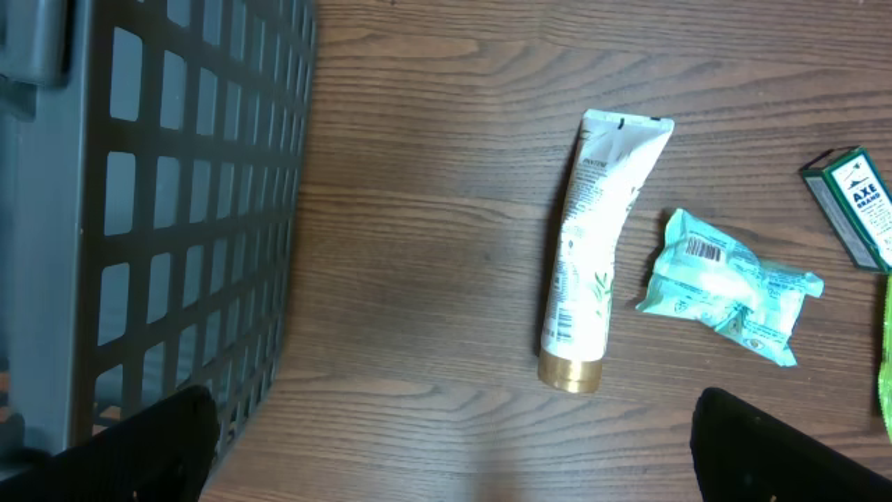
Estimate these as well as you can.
If the photo were rotated 360 degrees, which side would the box at <843, 180> end up on, right or left?

Right

In the picture, is moving to the white tube at <623, 140> from the centre a move away from or towards the right edge?

Towards

